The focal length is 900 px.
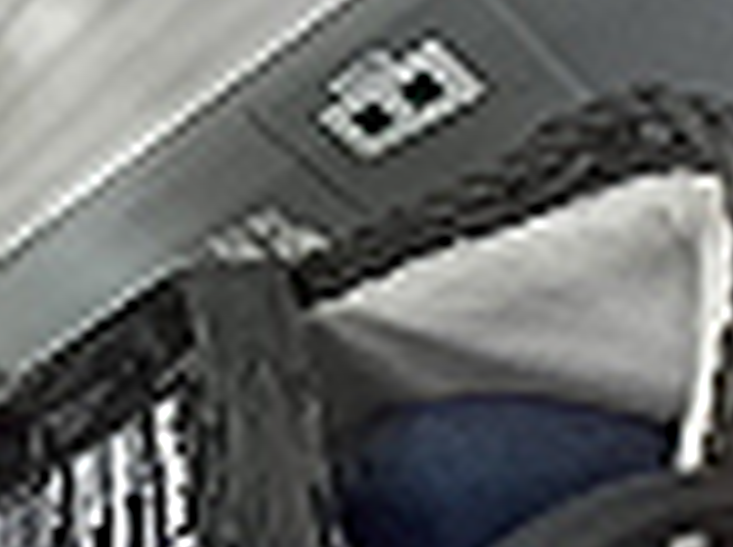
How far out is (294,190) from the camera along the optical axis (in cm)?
45.8

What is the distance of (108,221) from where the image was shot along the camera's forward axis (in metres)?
0.517

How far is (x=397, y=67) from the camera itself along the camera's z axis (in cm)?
38.2

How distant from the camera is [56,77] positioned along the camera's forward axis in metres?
0.488

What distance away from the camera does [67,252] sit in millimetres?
555

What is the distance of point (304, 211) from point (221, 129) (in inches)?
2.47

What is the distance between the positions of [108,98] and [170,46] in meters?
0.059

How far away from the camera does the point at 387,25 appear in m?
0.370

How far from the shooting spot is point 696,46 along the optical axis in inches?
14.21

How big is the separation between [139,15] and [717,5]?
264 mm

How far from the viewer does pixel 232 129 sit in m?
0.432

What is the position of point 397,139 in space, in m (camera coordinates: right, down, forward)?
(0.013, -0.061, 0.413)

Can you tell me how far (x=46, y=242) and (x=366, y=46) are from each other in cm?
28.1

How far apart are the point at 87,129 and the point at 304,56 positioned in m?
0.178

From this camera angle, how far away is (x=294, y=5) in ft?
1.404

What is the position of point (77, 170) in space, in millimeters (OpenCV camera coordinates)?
(-180, -64, 545)

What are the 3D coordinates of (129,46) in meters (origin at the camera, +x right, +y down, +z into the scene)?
(-0.125, -0.120, 0.464)
